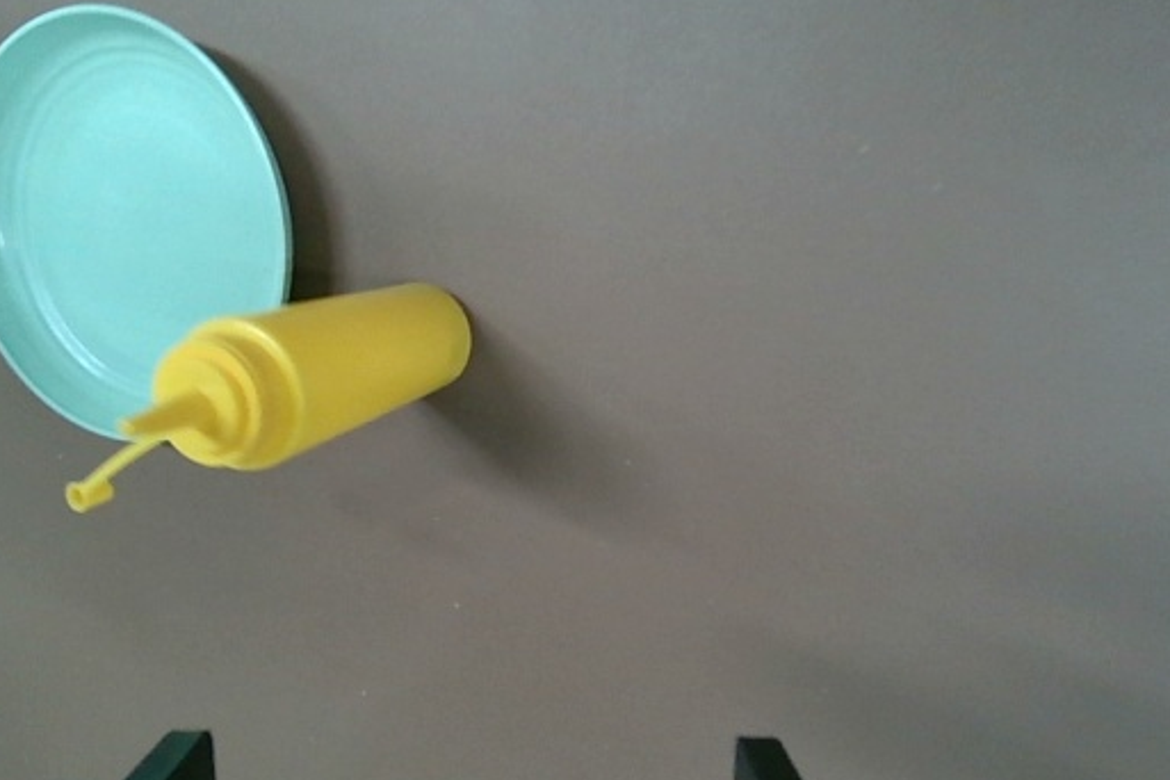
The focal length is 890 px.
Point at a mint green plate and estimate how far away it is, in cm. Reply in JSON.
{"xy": [122, 220], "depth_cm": 43.0}
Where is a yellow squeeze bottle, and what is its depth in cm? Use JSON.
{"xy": [258, 386], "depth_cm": 25.0}
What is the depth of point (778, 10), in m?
0.314
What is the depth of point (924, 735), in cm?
35.7
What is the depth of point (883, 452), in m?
0.337
